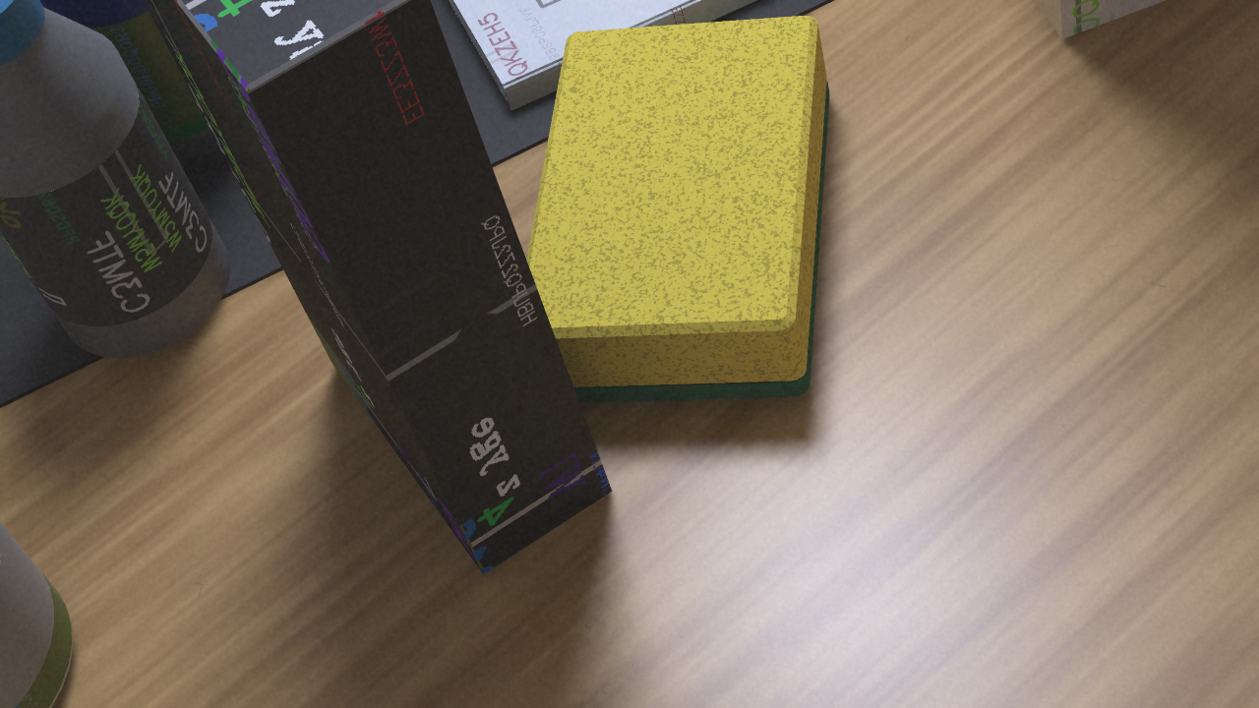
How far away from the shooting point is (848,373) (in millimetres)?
523

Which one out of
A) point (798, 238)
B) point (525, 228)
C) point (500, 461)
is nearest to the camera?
point (500, 461)

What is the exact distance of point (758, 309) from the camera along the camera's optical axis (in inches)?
19.69

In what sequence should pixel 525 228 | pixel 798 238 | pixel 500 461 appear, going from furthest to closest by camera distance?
pixel 525 228, pixel 798 238, pixel 500 461

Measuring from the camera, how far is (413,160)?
406 millimetres

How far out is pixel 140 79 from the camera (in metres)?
0.585

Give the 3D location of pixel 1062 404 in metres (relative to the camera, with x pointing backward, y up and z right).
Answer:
(-0.504, -0.013, 0.109)

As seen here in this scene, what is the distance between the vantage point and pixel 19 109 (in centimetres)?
50.7

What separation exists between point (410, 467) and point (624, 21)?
0.165m

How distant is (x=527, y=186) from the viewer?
23.15 inches

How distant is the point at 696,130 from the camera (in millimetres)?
542

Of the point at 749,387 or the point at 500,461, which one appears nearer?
the point at 500,461

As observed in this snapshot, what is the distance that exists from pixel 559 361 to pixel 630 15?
17.3 cm

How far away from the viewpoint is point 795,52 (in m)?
0.553

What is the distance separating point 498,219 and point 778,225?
0.358 ft

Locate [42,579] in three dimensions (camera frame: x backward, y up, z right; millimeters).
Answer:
(-509, -58, -150)

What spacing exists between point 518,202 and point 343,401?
0.266 ft

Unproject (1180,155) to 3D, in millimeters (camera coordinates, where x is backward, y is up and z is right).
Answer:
(-546, 54, 151)

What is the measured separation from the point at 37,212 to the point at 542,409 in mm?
152

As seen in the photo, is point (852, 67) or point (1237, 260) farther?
point (852, 67)

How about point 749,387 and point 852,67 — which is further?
point 852,67

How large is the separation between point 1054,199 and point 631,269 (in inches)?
4.76

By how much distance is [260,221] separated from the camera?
0.507 metres
